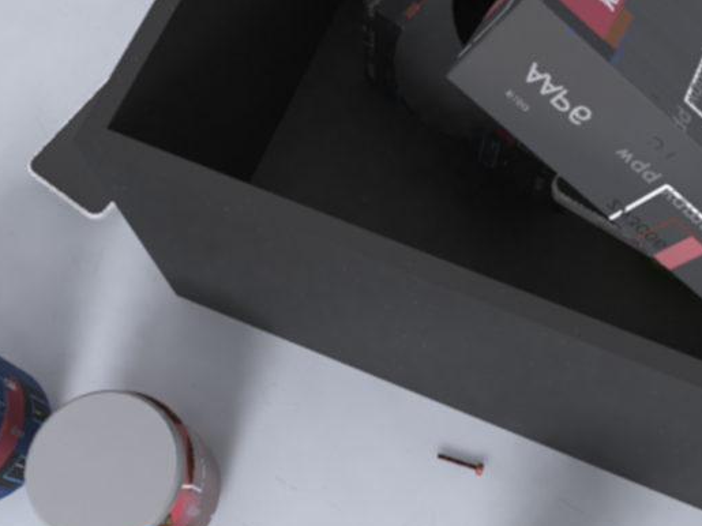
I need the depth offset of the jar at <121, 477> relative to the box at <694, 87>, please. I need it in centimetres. 11.7cm behind.
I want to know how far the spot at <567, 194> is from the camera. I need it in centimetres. I'd estimate 50.1cm.
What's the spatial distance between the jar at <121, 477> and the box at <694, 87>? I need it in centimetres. 32.0cm
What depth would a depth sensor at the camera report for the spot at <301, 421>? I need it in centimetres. That's 57.6cm.
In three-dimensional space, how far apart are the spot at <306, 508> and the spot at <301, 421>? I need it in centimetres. Best guess: 5.4cm.
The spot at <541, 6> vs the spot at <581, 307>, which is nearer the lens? That would be the spot at <541, 6>.
